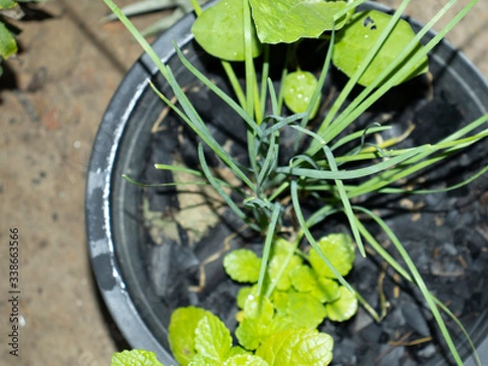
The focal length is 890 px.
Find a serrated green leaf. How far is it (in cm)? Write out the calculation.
Position in the image: (364, 41)
Opposite edges: (334, 43), (426, 57)
Size in the image = √((426 − 334)² + (57 − 43)²) = 93 px
True size ≈ 5.3 cm
Distance from the camera = focal length × true size / size in the image = 890 × 5.3 / 93 = 50.7 cm
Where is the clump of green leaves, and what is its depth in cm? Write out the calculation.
Position in the image: (291, 289)
Opposite edges: (239, 307), (352, 265)
Size in the image = √((352 − 239)² + (307 − 265)²) = 121 px
True size ≈ 7.3 cm
Distance from the camera = focal length × true size / size in the image = 890 × 7.3 / 121 = 53.7 cm
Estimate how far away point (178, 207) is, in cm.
58.2
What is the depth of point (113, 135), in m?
0.53
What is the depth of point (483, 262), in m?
0.57
